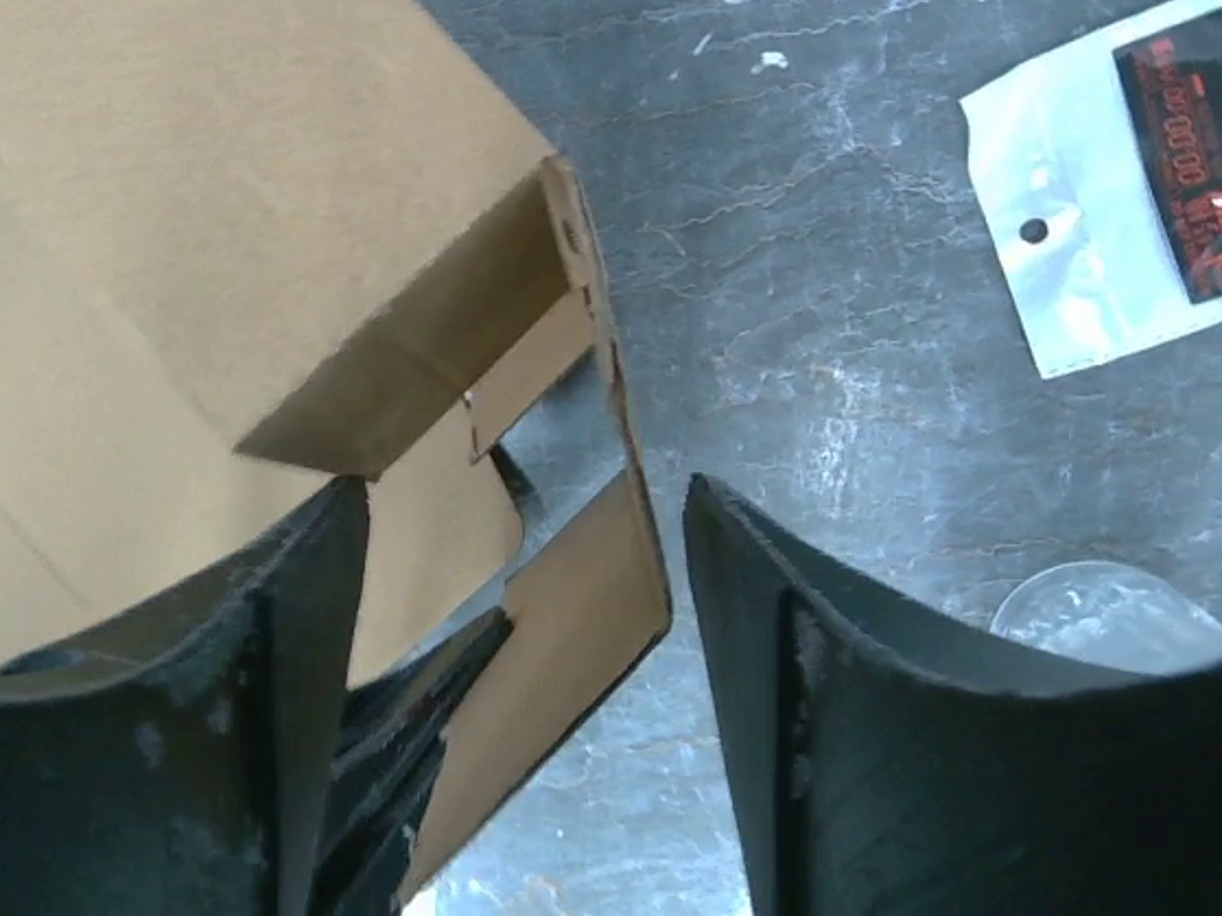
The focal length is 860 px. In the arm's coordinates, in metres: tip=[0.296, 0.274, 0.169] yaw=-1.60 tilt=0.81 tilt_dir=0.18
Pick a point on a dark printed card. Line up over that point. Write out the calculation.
Dark printed card: pixel (1179, 73)
Going straight down, the gripper lands at: (620, 403)
Error right in the image ≈ 0.164 m
Error up in the image ≈ 0.100 m
Image right, in the arm's axes = (cos(yaw), sin(yaw)) = (cos(-1.60), sin(-1.60)) = (-0.029, -1.000)
Image up, in the arm's axes = (-sin(yaw), cos(yaw)) = (1.000, -0.029)
Move = error right × image right + error up × image up = 0.164 × (-0.029, -1.000) + 0.100 × (1.000, -0.029) = (0.095, -0.167) m
New position = tip + move = (0.296, 0.274) + (0.095, -0.167) = (0.391, 0.107) m
Length of the move = √(0.095² + (-0.167)²) = 0.192 m
Lined up before the move (within 0.02 m)? 0.192 ≥ 0.02, so no
